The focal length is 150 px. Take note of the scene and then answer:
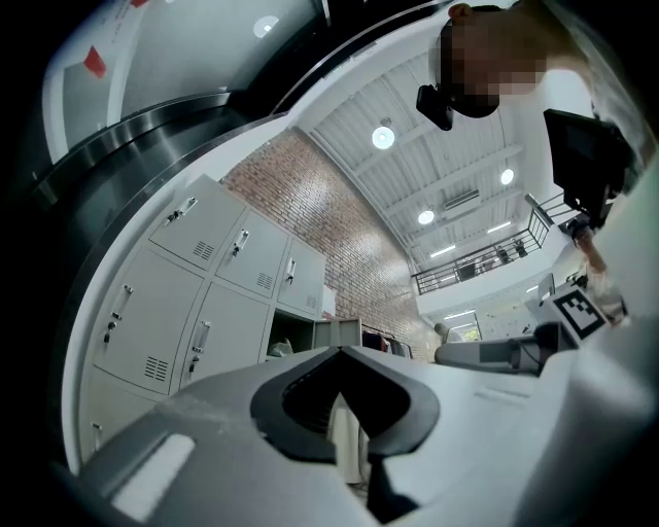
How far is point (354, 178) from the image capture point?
375.2cm

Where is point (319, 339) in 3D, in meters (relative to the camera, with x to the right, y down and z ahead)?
(-0.059, 0.369, 0.733)

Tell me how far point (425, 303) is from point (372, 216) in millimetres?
2698

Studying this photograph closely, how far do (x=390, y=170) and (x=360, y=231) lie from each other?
236.7 centimetres

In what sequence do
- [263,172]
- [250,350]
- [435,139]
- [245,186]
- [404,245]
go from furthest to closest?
[404,245]
[435,139]
[263,172]
[245,186]
[250,350]

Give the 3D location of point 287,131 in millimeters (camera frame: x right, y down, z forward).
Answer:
(-824, -2537, 2333)

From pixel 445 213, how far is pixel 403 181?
180.1cm

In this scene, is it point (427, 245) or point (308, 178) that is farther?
point (427, 245)

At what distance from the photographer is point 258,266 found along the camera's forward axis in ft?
2.216

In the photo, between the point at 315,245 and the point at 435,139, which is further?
the point at 435,139

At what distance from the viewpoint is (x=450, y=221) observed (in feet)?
14.374

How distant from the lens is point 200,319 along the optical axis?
1.367 feet

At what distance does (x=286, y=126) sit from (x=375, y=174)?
256.8 cm

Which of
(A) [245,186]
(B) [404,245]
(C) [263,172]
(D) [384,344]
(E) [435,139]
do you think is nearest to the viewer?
(D) [384,344]

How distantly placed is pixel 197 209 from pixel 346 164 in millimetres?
3963

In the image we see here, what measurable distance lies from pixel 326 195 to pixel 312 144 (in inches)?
65.58

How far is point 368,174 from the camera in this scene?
12.635ft

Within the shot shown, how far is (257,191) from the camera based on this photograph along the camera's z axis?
1352 mm

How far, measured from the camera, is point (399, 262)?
4.007 meters

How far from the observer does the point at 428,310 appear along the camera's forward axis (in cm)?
360.1

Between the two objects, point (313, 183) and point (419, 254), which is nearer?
point (313, 183)

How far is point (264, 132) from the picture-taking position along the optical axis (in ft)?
4.134

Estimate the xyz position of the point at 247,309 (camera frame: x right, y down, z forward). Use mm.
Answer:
(-333, 174, 562)
